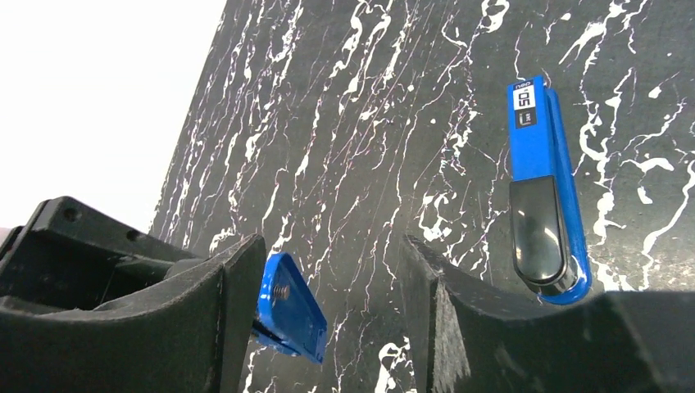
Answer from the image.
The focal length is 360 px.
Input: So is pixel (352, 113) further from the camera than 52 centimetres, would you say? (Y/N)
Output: N.
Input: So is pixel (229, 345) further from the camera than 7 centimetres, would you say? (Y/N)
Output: Y.
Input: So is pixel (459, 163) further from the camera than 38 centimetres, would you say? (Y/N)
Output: N.
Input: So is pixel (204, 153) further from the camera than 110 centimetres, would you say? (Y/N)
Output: N.
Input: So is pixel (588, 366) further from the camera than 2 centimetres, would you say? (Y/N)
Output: Y.
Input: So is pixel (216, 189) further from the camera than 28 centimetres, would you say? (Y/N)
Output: Y.
